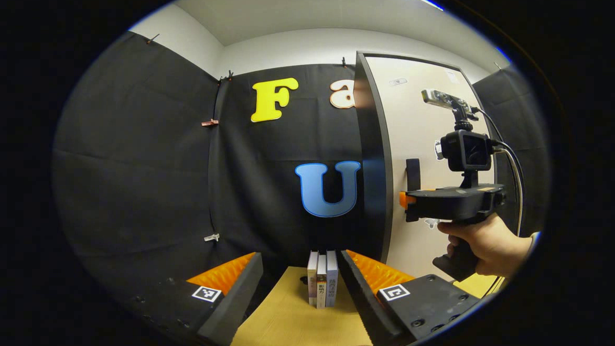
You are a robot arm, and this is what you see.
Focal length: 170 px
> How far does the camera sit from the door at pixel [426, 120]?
30.8 centimeters
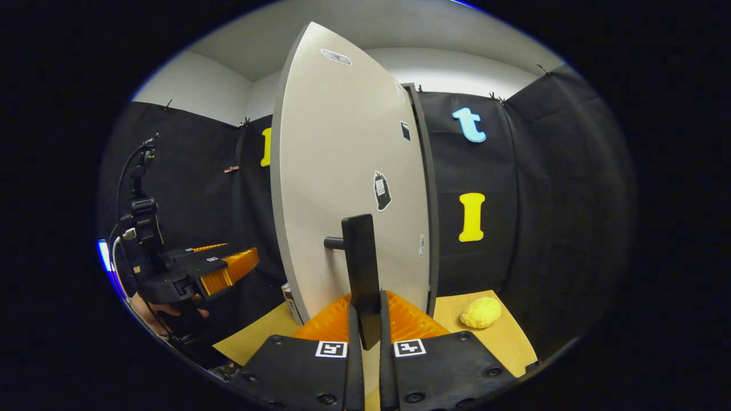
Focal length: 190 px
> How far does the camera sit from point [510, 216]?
85.6 centimeters
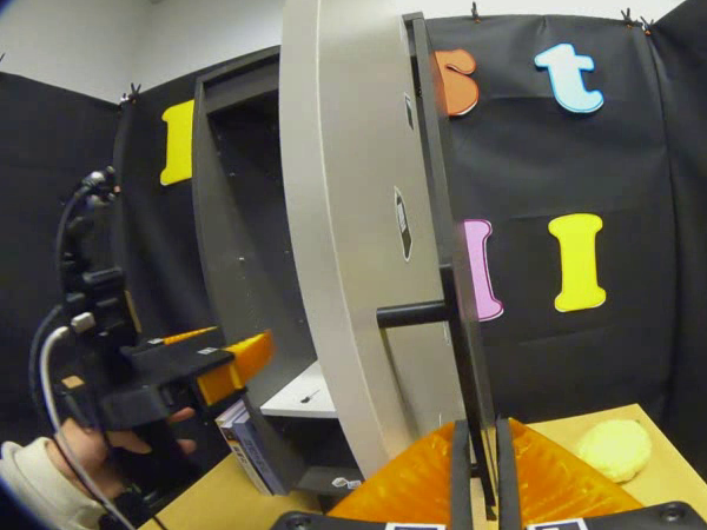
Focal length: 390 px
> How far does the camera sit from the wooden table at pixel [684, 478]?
38.0 centimeters
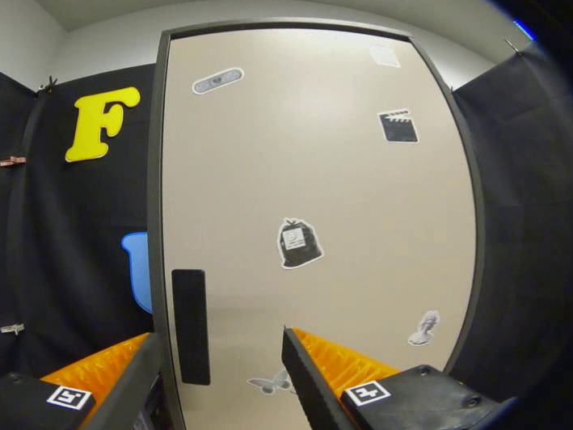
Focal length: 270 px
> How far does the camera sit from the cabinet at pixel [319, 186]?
26.1 centimeters
